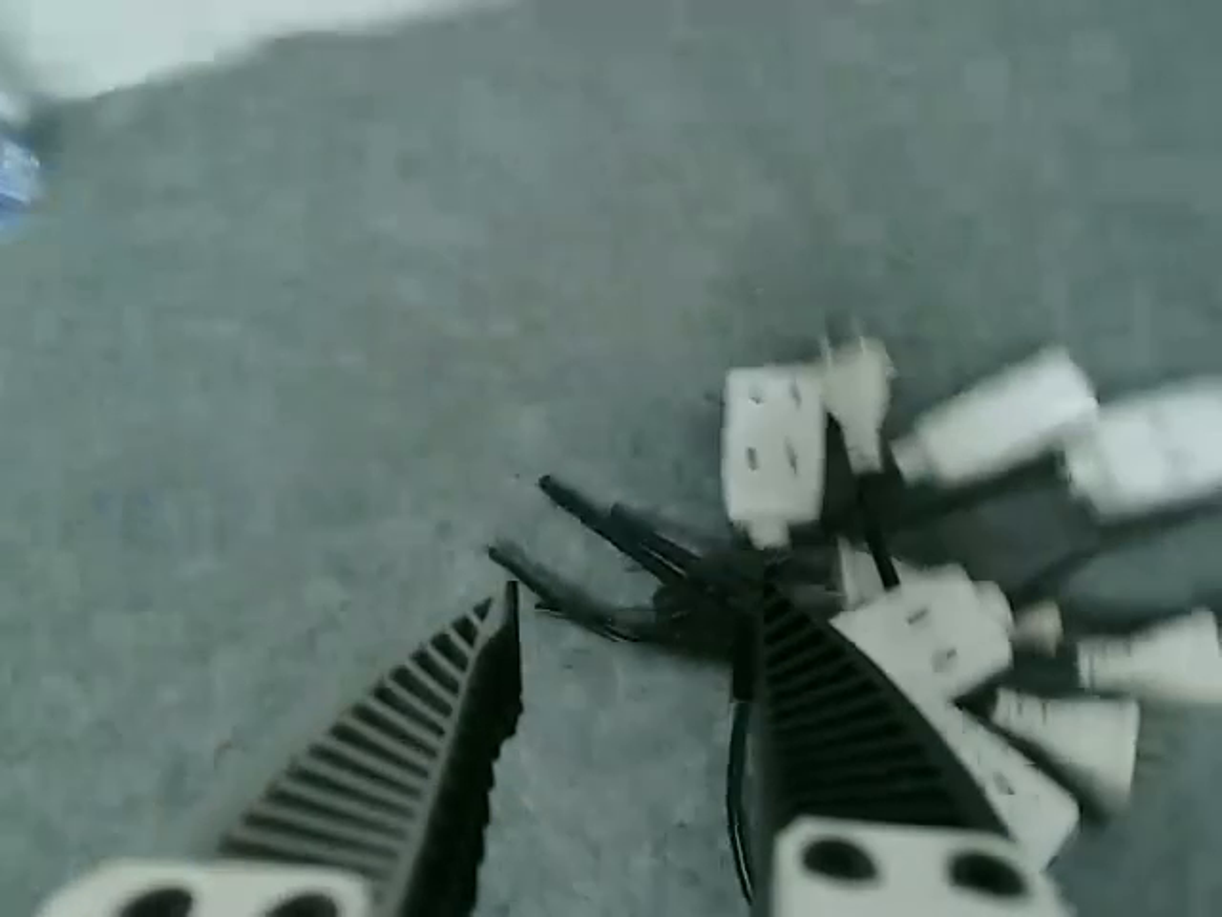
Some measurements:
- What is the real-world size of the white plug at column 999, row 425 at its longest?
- 6.2cm
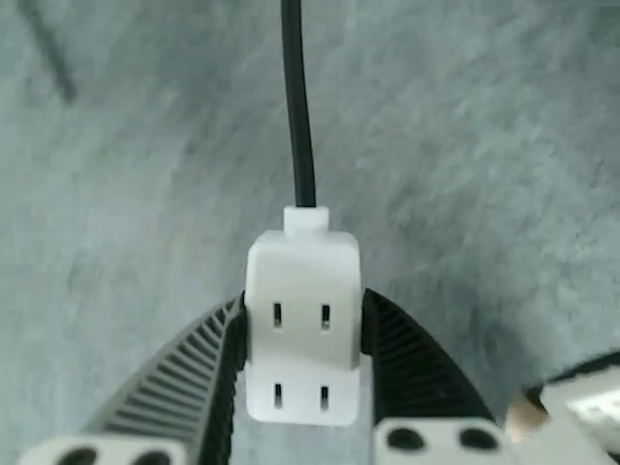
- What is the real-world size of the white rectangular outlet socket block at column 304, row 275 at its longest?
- 5.9cm
